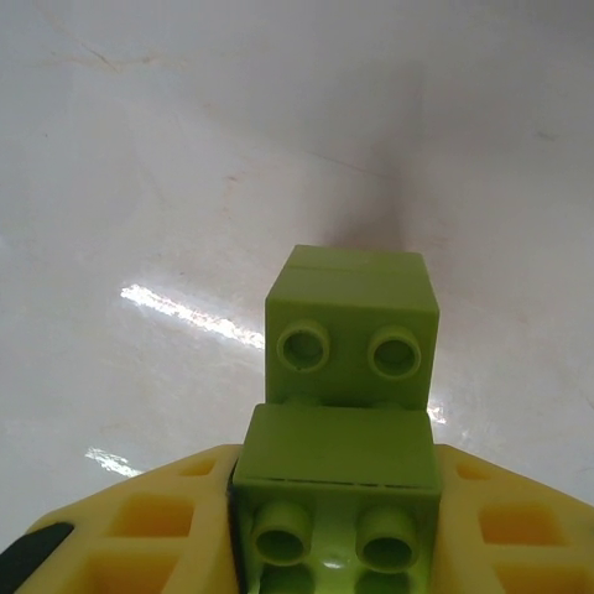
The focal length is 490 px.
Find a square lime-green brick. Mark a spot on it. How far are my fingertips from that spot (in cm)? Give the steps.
Where the fingertips would meet: at (333, 471), depth ~ 9.4 cm
Square lime-green brick: at (344, 464), depth ~ 7.5 cm
Forward = object depth - fingertip depth = 7.5 - 9.4 = -1.9 cm
Right of the fingertips ~ 0.1 cm
Down from the fingertips ~ -0.8 cm
Straight-line distance = sqrt(forward**2 + right**2 + down**2) = sqrt((-1.9)**2 + 0.1**2 + (-0.8)**2) = 2.1 cm
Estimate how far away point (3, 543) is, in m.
0.228
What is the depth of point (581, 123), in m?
0.140
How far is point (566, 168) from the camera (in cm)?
14.5
